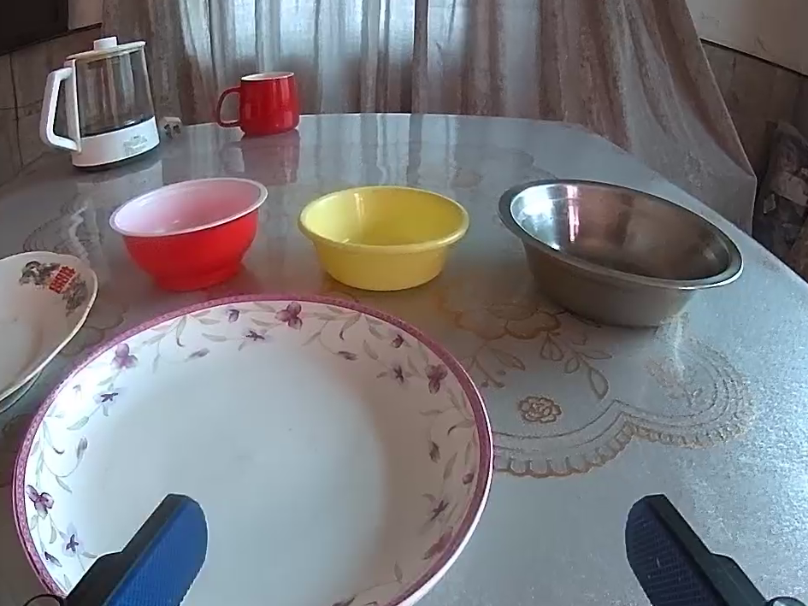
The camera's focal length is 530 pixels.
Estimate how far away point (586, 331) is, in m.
0.320
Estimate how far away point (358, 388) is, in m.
0.259
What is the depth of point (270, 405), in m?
0.246
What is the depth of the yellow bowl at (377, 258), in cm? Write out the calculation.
True size ≈ 9.4 cm
Edge pixels: (309, 238), (460, 238)
Apparent size = 460 − 309 = 151 px
Distance = focal length × true size / apparent size = 530 × 9.4 / 151 = 33.0 cm
